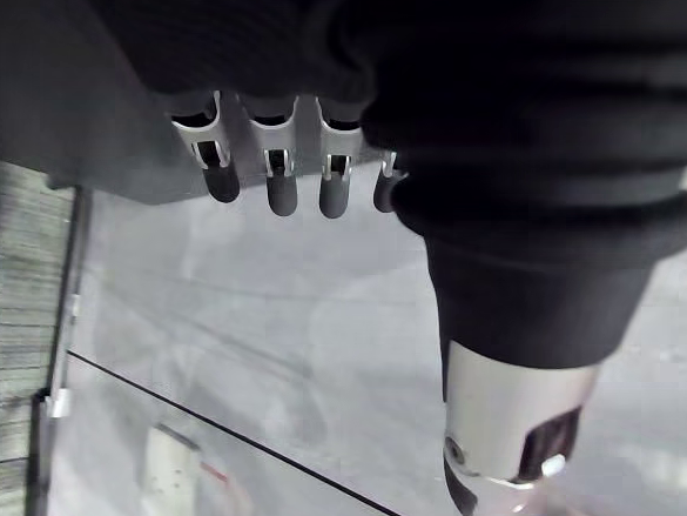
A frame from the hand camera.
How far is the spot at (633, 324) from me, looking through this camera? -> ~14.6 cm
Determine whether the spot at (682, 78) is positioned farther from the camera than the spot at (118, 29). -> no
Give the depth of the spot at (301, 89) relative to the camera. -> ~6.3 cm
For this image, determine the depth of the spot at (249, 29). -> ~5.3 cm
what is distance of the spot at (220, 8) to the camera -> ~5.2 cm
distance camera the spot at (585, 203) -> ~4.5 cm
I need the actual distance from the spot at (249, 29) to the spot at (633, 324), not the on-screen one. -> ~17.6 cm
